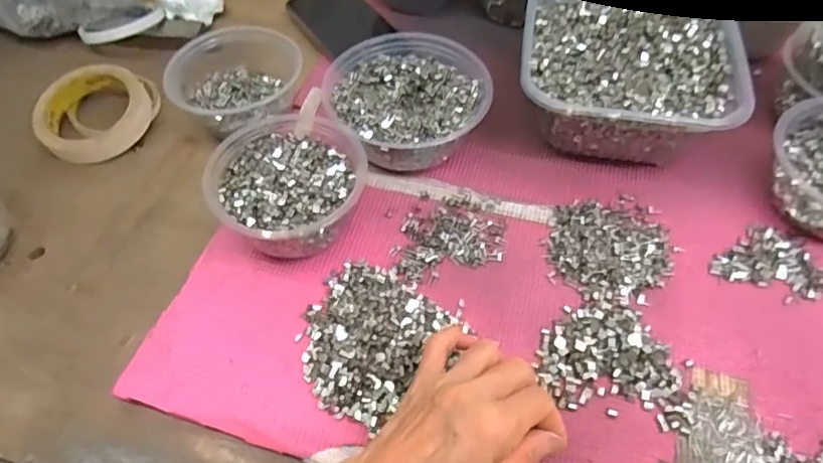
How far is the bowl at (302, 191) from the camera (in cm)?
44.0
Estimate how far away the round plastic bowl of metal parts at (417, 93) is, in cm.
49.3
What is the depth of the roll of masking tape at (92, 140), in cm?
52.6
